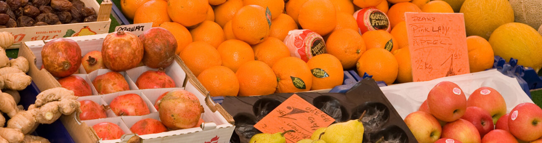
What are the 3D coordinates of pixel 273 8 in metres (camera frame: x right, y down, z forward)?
(0.01, -0.35, 2.57)

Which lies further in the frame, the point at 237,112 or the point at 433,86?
the point at 433,86

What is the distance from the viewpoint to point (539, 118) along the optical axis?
2.04 meters

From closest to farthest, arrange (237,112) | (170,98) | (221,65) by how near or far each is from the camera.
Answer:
(170,98), (237,112), (221,65)

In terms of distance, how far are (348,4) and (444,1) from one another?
0.84m

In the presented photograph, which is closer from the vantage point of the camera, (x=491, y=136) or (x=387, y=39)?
(x=491, y=136)

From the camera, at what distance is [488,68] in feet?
9.41

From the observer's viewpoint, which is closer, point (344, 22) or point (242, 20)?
point (242, 20)

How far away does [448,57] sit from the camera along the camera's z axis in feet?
9.07

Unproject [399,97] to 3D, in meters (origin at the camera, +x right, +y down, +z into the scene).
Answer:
(0.67, 0.14, 2.45)

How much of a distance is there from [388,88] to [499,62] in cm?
92

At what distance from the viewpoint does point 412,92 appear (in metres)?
2.49

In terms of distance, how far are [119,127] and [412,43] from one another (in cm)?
176

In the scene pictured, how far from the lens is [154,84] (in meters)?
1.78

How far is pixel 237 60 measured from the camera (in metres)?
2.32

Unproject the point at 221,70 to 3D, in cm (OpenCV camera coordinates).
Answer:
(-23, -1, 212)

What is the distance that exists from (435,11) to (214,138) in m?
2.13

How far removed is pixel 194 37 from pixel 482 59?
1.75 meters

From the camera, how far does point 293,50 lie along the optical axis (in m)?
2.53

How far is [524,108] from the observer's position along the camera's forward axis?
2.04 m

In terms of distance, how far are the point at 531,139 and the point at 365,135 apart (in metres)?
0.75

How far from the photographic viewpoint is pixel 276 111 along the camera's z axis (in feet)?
6.70

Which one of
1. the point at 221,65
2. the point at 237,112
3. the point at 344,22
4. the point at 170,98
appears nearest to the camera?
the point at 170,98
